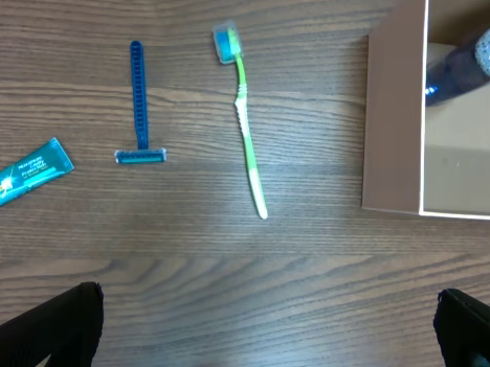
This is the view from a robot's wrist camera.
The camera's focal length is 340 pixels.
> Say the depth of the green toothbrush.
Close to 32.1cm.
> Is the blue razor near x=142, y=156 within a radius of 50cm around the gripper fingertips? True or false?
true
> In the left-right direction, how far is the toothpaste tube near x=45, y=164 from the fingers?
From here, 19.6cm left.
> How far forward must the end effector still travel before its fingertips come level with the toothpaste tube?
19.8cm along the approach axis.
> to point at the green toothbrush how must the gripper move in left right and up down
That's 4.2cm left and 5.1cm up.
